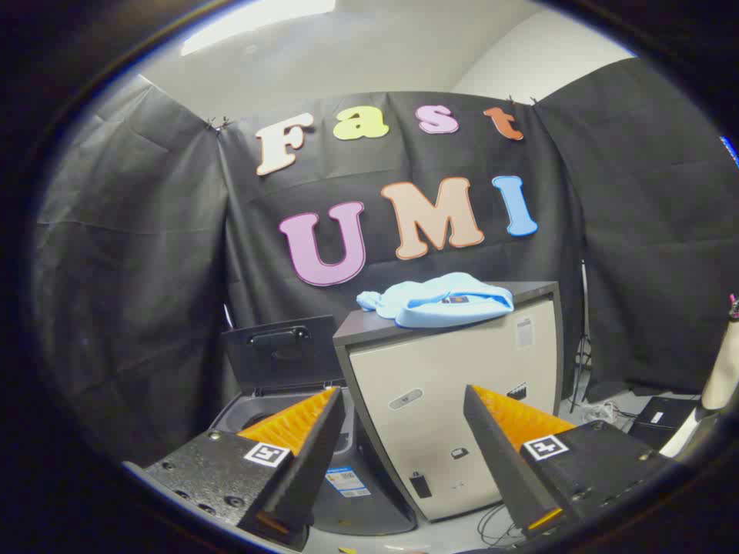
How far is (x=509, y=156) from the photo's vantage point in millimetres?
858

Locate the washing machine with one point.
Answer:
(366, 505)

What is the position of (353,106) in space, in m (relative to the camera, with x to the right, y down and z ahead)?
(-0.107, -0.859, 0.864)

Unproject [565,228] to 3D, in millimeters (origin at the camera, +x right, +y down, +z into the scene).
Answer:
(824, -253, 823)

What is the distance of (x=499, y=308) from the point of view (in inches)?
12.10

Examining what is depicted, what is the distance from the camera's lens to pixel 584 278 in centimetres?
87.5

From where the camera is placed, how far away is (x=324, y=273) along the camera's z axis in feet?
2.801

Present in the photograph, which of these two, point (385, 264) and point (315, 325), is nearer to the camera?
point (315, 325)

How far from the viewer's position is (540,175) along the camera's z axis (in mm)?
847

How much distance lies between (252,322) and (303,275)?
273 millimetres

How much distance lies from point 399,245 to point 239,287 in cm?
59.6

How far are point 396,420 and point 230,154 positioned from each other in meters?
1.205

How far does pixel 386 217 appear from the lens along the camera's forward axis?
2.732ft

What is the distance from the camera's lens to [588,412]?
785mm

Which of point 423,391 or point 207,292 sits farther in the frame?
point 207,292

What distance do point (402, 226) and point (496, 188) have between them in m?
0.437

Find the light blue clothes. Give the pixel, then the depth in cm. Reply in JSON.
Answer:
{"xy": [439, 301], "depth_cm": 35.0}

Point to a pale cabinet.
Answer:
[459, 398]

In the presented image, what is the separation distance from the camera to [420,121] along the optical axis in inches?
34.21

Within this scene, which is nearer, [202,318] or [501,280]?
[202,318]
